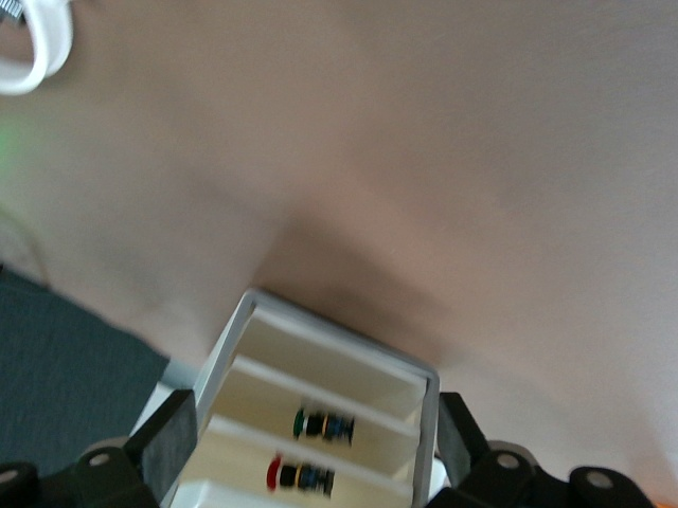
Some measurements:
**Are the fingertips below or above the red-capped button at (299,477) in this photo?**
The fingertips appear above the red-capped button at (299,477) in the photo.

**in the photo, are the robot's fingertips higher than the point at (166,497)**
Yes.

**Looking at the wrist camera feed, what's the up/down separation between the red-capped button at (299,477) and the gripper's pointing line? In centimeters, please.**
A correction of 22.7 centimetres down.

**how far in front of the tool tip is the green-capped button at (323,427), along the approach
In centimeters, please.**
Around 35.0 centimetres to go.

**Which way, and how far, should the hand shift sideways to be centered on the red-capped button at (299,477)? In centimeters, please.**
Probably 4.2 centimetres left.

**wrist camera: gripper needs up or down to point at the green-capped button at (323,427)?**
Camera frame says down.

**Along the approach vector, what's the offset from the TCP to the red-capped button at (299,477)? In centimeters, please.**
Roughly 30.3 centimetres.

